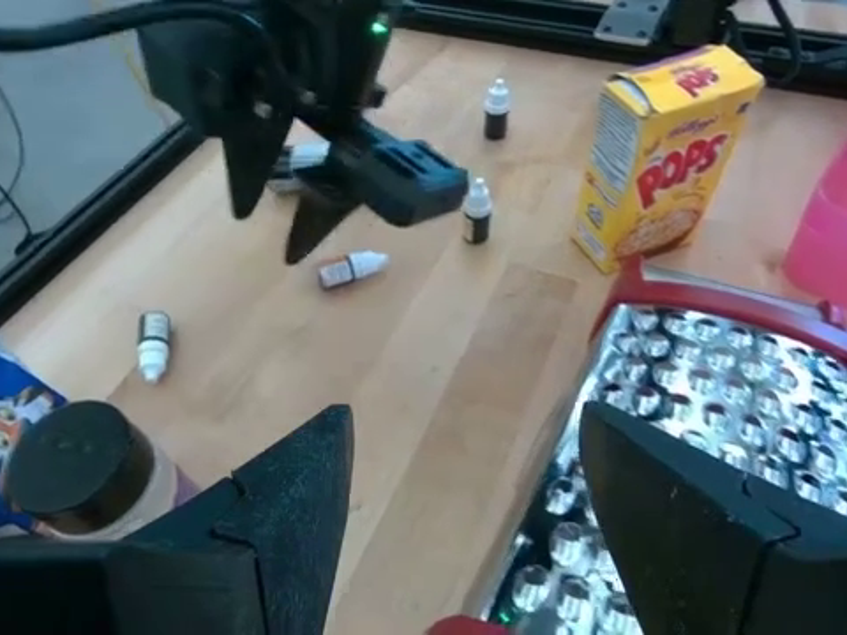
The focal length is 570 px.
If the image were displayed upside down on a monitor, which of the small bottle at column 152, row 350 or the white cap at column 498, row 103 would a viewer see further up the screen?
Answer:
the small bottle
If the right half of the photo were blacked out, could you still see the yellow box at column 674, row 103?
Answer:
no
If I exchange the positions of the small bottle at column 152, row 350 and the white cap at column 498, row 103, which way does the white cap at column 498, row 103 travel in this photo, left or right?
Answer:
left
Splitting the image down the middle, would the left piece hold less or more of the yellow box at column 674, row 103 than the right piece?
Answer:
less
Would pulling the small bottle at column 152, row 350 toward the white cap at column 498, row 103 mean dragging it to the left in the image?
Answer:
no
